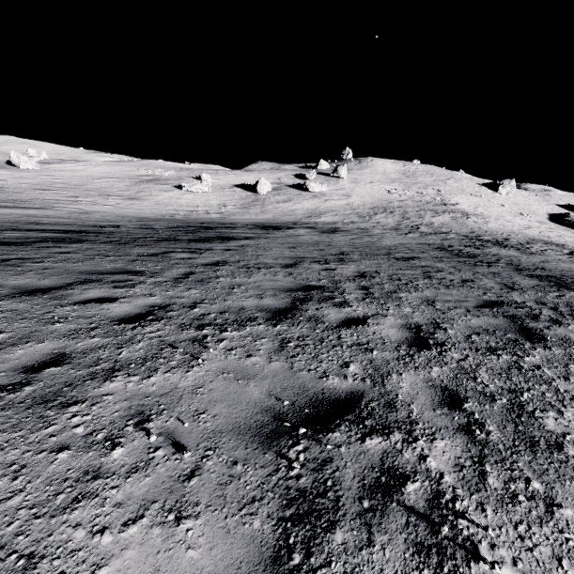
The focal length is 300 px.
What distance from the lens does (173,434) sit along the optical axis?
7.63ft

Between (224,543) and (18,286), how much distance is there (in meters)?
5.77

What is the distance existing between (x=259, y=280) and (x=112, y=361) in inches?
161

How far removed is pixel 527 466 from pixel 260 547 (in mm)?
2094

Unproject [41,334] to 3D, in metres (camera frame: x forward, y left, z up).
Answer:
(3.65, 2.94, -0.57)

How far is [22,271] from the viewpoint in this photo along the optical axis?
614 cm

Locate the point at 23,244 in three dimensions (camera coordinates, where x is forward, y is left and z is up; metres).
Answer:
(9.05, 7.78, 1.26)

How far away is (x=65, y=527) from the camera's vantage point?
1660 millimetres

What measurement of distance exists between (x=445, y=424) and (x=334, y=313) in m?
2.73

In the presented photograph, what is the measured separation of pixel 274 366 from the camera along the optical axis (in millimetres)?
3366

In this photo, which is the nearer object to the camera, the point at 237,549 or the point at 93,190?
the point at 237,549

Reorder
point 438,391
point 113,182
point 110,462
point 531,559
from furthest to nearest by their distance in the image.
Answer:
point 113,182 → point 438,391 → point 110,462 → point 531,559

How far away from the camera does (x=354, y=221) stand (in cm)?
3152

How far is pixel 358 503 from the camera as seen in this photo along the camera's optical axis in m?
1.90

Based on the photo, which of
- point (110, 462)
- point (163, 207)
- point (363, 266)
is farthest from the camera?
point (163, 207)

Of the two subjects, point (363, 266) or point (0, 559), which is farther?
point (363, 266)

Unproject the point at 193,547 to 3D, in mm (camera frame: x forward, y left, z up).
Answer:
(1609, 502, -1392)

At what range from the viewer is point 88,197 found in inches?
1274

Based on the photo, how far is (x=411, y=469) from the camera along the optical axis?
2.17 meters

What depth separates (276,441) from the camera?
7.66ft

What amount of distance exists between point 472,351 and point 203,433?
3.70m

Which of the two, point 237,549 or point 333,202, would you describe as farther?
point 333,202

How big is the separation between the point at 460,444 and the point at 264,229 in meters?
19.3
